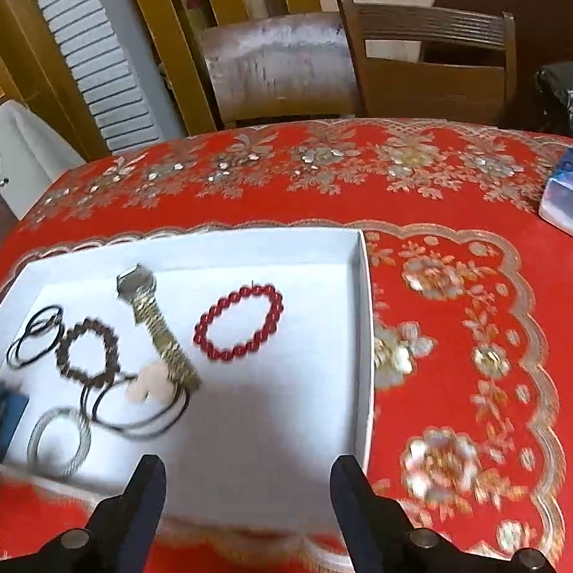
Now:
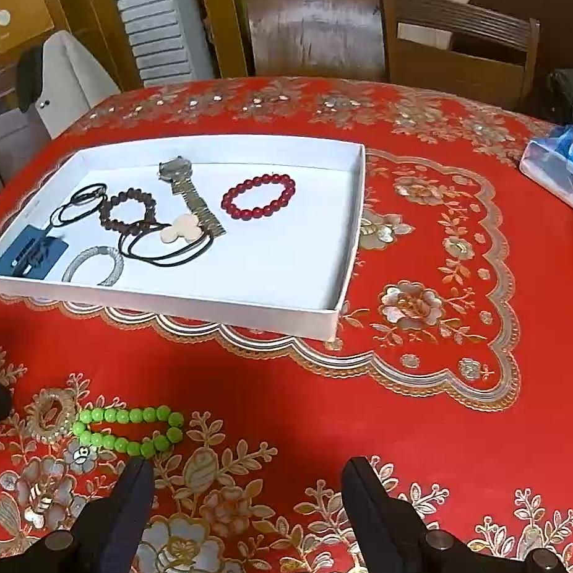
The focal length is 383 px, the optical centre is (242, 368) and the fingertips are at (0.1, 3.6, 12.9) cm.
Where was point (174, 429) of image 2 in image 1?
out of view
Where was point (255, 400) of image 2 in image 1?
out of view
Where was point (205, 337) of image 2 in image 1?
[197, 540]
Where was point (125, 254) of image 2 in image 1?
[91, 418]
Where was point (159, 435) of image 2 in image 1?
out of view
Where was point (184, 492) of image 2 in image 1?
out of view
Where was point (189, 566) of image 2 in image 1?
out of view
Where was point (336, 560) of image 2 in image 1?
out of view
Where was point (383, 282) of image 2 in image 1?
[405, 436]
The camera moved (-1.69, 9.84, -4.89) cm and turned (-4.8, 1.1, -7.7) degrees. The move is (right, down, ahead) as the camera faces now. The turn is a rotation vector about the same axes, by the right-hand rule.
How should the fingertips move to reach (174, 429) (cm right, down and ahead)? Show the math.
In image 1: out of view, so can't triangulate
Depth by eye: about 22.4 cm
Right of the camera = (x - centre x) * depth / focal length = (174 - 242) * 22.4 / 383 = -4.0 cm
Down from the camera = (y - centre y) * depth / focal length = (429 - 368) * 22.4 / 383 = 3.6 cm
Offset = (right, down, depth) - fingertips = (-4.0, 3.6, 22.4) - (0.1, 3.6, 12.9) = (-4.1, 0.0, 9.5) cm
Between the fingers? no
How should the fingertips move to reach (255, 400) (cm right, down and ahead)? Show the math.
In image 1: out of view, so can't triangulate
Depth by eye: about 23.3 cm
Right of the camera = (x - centre x) * depth / focal length = (255 - 242) * 23.3 / 383 = 0.8 cm
Down from the camera = (y - centre y) * depth / focal length = (400 - 368) * 23.3 / 383 = 1.9 cm
Offset = (right, down, depth) - fingertips = (0.8, 1.9, 23.3) - (0.1, 3.6, 12.9) = (0.7, -1.7, 10.4) cm
Between the fingers? no
